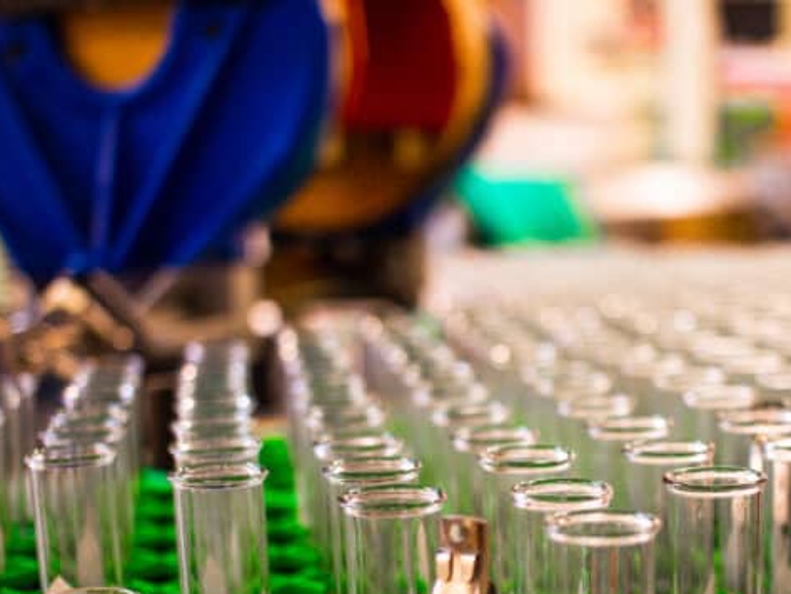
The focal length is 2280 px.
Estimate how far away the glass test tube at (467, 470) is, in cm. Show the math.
Edge pixels: (524, 424), (455, 510)
True size ≈ 3.2 cm
Size in pixels = sqrt((524 - 455)^2 + (510 - 424)^2) = 110 px
Depth = focal length * true size / size in pixels = 2280 * 3.2 / 110 = 66.3 cm
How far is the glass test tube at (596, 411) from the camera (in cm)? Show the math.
Edge pixels: (629, 396), (576, 463)
True size ≈ 2.6 cm
Size in pixels = sqrt((629 - 576)^2 + (463 - 396)^2) = 85 px
Depth = focal length * true size / size in pixels = 2280 * 2.6 / 85 = 69.7 cm
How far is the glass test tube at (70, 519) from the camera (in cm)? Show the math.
Edge pixels: (68, 444), (83, 587)
True size ≈ 4.0 cm
Size in pixels = sqrt((83 - 68)^2 + (587 - 444)^2) = 144 px
Depth = focal length * true size / size in pixels = 2280 * 4.0 / 144 = 63.3 cm
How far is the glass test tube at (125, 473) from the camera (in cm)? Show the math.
Edge pixels: (49, 418), (135, 526)
True size ≈ 4.1 cm
Size in pixels = sqrt((135 - 49)^2 + (526 - 418)^2) = 138 px
Depth = focal length * true size / size in pixels = 2280 * 4.1 / 138 = 67.7 cm
